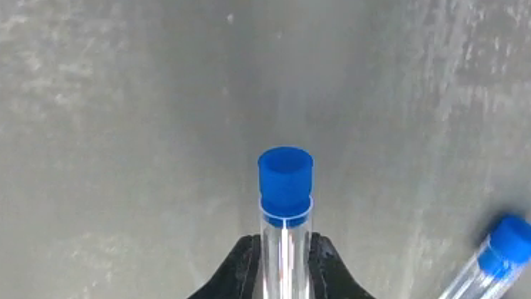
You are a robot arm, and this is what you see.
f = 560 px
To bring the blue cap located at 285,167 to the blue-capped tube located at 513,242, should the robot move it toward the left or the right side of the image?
right

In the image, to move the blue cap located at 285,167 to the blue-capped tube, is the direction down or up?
down

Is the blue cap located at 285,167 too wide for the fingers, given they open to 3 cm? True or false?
false

